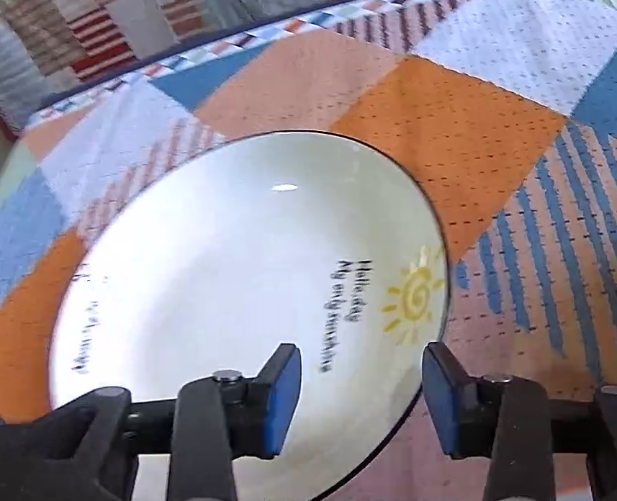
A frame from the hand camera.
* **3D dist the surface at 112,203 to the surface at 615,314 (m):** 0.319
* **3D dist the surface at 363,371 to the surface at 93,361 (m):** 0.134
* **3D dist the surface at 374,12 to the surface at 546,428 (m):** 0.380
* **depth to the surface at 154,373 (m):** 0.247
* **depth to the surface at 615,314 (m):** 0.197
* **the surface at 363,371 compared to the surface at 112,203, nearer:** surface at 363,371
